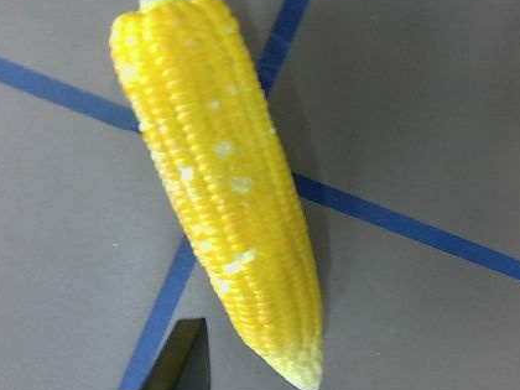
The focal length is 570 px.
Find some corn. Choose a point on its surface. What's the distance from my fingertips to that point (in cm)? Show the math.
Where the fingertips would meet: pixel (378, 328), depth ≈ 16.0 cm
Corn: pixel (183, 65), depth ≈ 19.9 cm
Forward = object depth - fingertip depth = 19.9 - 16.0 = 3.9 cm
Right of the fingertips ≈ -6.4 cm
Down from the fingertips ≈ -7.7 cm
Straight-line distance = √(forward² + right² + down²) = √(3.9² + (-6.4)² + (-7.7)²) = 10.7 cm
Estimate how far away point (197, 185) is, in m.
0.211
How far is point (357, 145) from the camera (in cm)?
26.7
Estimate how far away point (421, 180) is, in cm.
27.5
